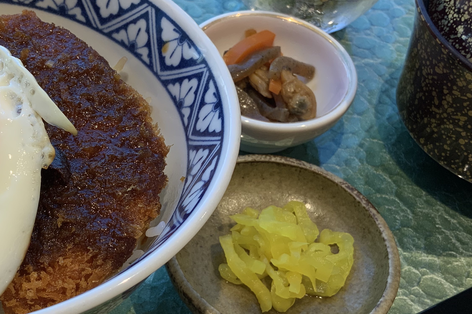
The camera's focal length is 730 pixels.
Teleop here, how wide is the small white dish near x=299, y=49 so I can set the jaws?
71mm
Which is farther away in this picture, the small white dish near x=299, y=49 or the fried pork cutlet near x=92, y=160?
the small white dish
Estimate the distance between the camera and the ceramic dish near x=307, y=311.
285mm
